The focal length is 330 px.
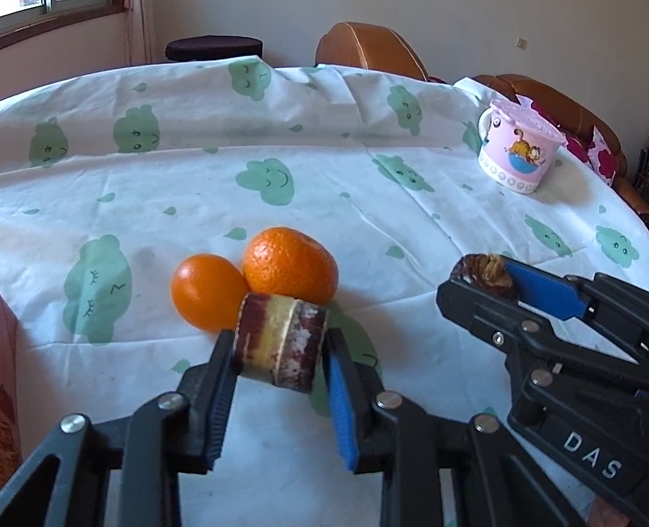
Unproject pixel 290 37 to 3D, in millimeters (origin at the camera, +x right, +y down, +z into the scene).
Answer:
(-189, -1579, 1902)

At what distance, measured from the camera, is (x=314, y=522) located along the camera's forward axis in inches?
3.78

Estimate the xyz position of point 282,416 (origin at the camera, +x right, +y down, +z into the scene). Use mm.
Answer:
(-16, 64, 126)

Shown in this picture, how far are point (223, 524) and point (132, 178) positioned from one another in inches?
9.31

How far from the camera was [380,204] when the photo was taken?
0.802ft

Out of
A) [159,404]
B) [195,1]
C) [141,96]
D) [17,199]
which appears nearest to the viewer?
[159,404]

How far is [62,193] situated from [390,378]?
0.256 metres

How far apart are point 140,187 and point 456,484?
0.820 ft

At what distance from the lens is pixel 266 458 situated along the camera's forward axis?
11.1 centimetres

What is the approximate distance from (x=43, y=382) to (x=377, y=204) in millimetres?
242

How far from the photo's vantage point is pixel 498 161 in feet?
1.086

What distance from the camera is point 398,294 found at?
18.6 cm

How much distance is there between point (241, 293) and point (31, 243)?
15.4cm

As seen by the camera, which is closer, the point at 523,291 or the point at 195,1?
the point at 523,291

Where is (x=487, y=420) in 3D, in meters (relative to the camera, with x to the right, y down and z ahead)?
(0.043, 0.040, 0.070)

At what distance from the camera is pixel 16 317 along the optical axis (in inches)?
4.60

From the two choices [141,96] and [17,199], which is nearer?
[17,199]

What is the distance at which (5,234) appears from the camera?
0.479 feet

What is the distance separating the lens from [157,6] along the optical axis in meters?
1.537

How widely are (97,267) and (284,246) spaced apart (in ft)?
0.356

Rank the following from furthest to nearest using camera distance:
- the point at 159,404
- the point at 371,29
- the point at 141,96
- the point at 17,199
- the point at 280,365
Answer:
the point at 371,29 > the point at 141,96 > the point at 17,199 > the point at 280,365 > the point at 159,404

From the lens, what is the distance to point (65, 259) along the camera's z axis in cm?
15.0
